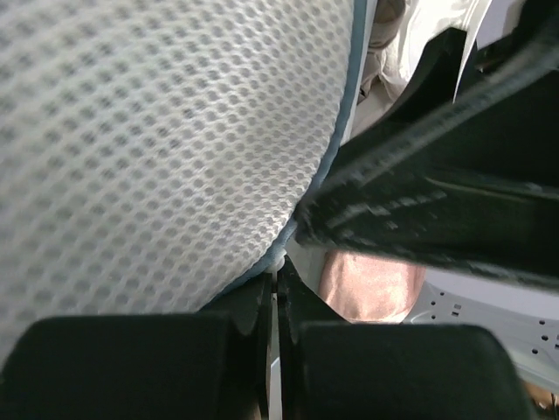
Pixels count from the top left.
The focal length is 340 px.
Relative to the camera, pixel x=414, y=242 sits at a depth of 4 inches.
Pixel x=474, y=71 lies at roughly 6 inches from the camera.
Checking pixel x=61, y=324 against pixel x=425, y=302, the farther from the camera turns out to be pixel x=425, y=302.
